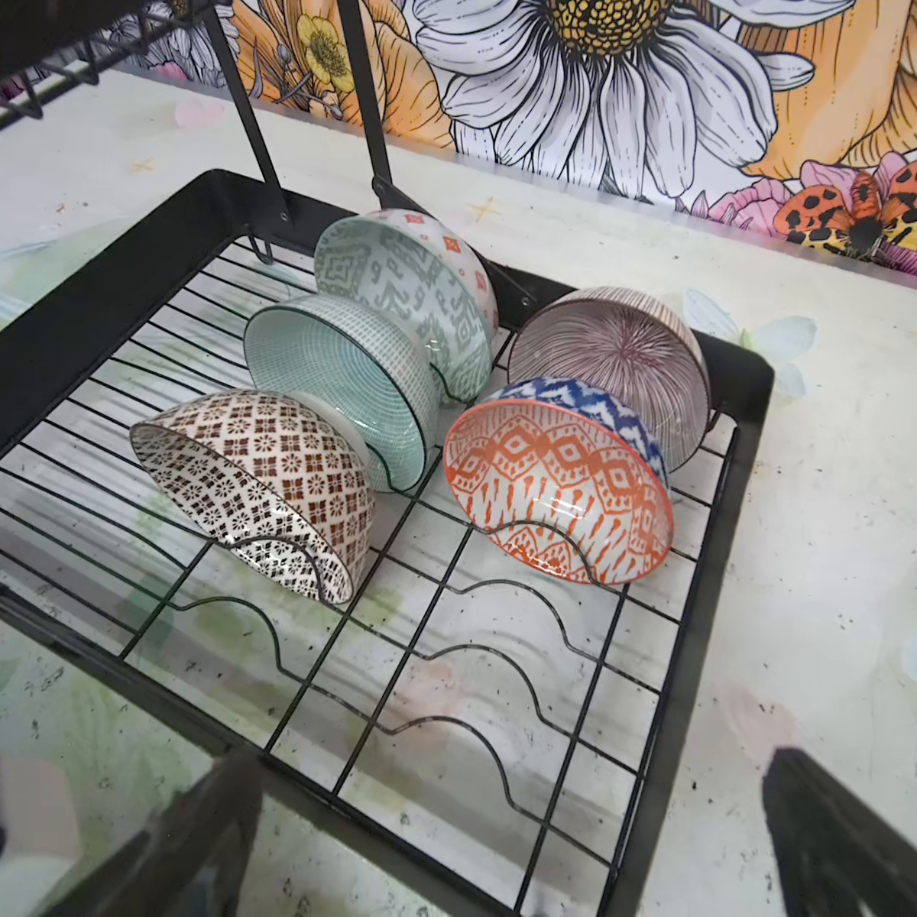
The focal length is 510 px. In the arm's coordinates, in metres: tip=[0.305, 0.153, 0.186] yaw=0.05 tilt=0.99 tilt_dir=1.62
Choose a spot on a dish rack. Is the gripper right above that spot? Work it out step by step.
Dish rack: at (27, 332)
Spot straight below the gripper: (509, 792)
Gap right in the picture ≈ -0.277 m
Gap up in the picture ≈ 0.218 m
Picture right, in the arm's axes = (cos(yaw), sin(yaw)) = (cos(0.05), sin(0.05)) = (0.999, 0.050)
Picture up, in the arm's axes = (-sin(yaw), cos(yaw)) = (-0.050, 0.999)
Move = gap right × picture right + gap up × picture up = -0.277 × (0.999, 0.050) + 0.218 × (-0.050, 0.999) = (-0.288, 0.204) m
Goal = tip + move = (0.305, 0.153) + (-0.288, 0.204) = (0.017, 0.357) m
Length of the move = √((-0.288)² + 0.204²) = 0.353 m
Lined up (within 0.02 m)? 0.353 ≥ 0.02, so no
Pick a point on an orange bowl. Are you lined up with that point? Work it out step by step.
Orange bowl: at (558, 490)
Spot straight below the gripper: (509, 792)
Gap right in the picture ≈ 0.028 m
Gap up in the picture ≈ 0.144 m
Picture right, in the arm's axes = (cos(yaw), sin(yaw)) = (cos(0.05), sin(0.05)) = (0.999, 0.050)
Picture up, in the arm's axes = (-sin(yaw), cos(yaw)) = (-0.050, 0.999)
Move = gap right × picture right + gap up × picture up = 0.028 × (0.999, 0.050) + 0.144 × (-0.050, 0.999) = (0.021, 0.145) m
Goal = tip + move = (0.305, 0.153) + (0.021, 0.145) = (0.326, 0.298) m
Length of the move = √(0.021² + 0.145²) = 0.147 m
Lined up (within 0.02 m)? 0.147 ≥ 0.02, so no
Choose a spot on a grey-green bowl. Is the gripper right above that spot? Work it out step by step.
Grey-green bowl: at (406, 294)
Spot straight below the gripper: (509, 792)
Gap right in the picture ≈ -0.057 m
Gap up in the picture ≈ 0.222 m
Picture right, in the arm's axes = (cos(yaw), sin(yaw)) = (cos(0.05), sin(0.05)) = (0.999, 0.050)
Picture up, in the arm's axes = (-sin(yaw), cos(yaw)) = (-0.050, 0.999)
Move = gap right × picture right + gap up × picture up = -0.057 × (0.999, 0.050) + 0.222 × (-0.050, 0.999) = (-0.068, 0.219) m
Goal = tip + move = (0.305, 0.153) + (-0.068, 0.219) = (0.237, 0.372) m
Length of the move = √((-0.068)² + 0.219²) = 0.229 m
Lined up (within 0.02 m)? 0.229 ≥ 0.02, so no
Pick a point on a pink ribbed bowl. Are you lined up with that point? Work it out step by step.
Pink ribbed bowl: at (612, 357)
Spot straight below the gripper: (509, 792)
Gap right in the picture ≈ 0.064 m
Gap up in the picture ≈ 0.219 m
Picture right, in the arm's axes = (cos(yaw), sin(yaw)) = (cos(0.05), sin(0.05)) = (0.999, 0.050)
Picture up, in the arm's axes = (-sin(yaw), cos(yaw)) = (-0.050, 0.999)
Move = gap right × picture right + gap up × picture up = 0.064 × (0.999, 0.050) + 0.219 × (-0.050, 0.999) = (0.053, 0.222) m
Goal = tip + move = (0.305, 0.153) + (0.053, 0.222) = (0.358, 0.375) m
Length of the move = √(0.053² + 0.222²) = 0.228 m
Lined up (within 0.02 m)? 0.228 ≥ 0.02, so no
